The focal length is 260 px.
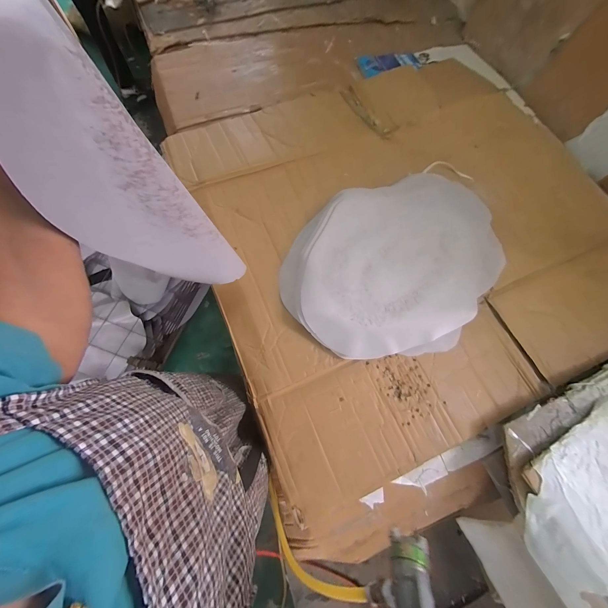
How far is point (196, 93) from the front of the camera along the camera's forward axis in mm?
825

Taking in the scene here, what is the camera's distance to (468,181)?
761 mm

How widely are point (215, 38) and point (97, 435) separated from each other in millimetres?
1287

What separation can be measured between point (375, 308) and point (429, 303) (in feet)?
0.412

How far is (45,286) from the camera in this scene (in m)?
0.254

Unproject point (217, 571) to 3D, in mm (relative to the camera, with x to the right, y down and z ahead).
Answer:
(-75, 234, 227)

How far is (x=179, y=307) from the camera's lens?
3.738 ft

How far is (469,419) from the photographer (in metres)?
0.541

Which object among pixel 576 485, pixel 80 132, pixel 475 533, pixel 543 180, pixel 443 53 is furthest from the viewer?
pixel 443 53

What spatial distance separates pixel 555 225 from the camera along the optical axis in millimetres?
698

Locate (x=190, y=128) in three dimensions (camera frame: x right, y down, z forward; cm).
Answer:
(-34.3, -52.9, 78.5)

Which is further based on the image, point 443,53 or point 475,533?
point 443,53

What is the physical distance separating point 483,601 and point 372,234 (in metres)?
1.315

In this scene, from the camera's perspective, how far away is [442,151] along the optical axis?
2.559 feet

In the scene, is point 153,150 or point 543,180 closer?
point 153,150

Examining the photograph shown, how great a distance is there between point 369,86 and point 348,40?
0.304 meters

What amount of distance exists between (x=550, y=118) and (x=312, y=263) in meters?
0.978

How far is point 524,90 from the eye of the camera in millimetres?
896

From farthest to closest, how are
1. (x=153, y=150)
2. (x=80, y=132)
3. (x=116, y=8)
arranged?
1. (x=116, y=8)
2. (x=153, y=150)
3. (x=80, y=132)

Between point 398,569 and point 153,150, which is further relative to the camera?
point 153,150

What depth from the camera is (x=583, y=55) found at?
0.758 metres

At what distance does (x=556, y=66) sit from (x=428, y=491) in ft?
4.180

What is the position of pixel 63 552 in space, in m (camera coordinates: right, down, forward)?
(-0.136, 0.140, 0.147)
